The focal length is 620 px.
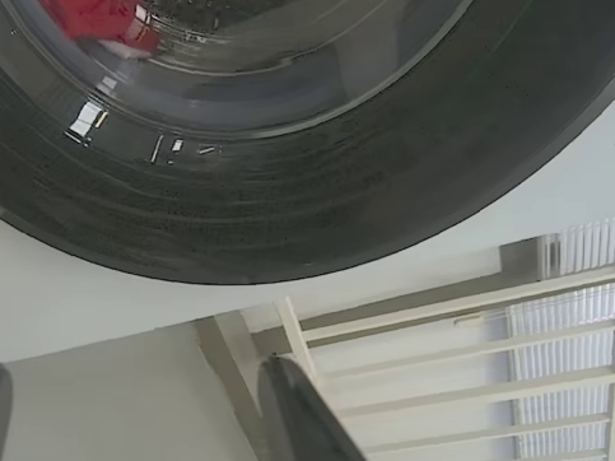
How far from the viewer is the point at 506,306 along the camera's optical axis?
6.092ft

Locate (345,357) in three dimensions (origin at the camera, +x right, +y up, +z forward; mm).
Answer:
(115, -392, 1968)

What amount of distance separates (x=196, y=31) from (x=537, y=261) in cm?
150.1

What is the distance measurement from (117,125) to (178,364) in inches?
43.23

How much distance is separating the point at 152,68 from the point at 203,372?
4.106 feet

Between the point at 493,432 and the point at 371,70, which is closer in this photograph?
the point at 371,70

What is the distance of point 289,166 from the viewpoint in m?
0.417

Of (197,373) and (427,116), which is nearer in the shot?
(427,116)

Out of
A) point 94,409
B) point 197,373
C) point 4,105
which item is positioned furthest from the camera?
point 197,373

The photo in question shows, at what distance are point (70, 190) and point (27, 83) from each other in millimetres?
71

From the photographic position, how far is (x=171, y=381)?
52.97 inches

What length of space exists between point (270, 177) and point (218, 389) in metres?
1.360

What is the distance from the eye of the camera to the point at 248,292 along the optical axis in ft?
1.658

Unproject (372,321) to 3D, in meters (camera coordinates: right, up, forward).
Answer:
(0.177, -0.260, 1.829)

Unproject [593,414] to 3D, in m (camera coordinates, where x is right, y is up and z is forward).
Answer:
(0.837, -0.555, 2.030)

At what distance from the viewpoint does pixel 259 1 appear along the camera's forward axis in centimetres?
44.5

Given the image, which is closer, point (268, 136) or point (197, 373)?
point (268, 136)

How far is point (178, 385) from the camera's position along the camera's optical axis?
1.389m

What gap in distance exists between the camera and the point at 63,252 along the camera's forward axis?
1.404 ft

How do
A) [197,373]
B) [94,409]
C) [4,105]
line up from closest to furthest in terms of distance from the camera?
[4,105] → [94,409] → [197,373]

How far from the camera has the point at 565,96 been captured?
0.390 metres

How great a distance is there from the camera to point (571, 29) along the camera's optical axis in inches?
14.87

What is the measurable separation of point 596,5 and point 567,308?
1593 millimetres
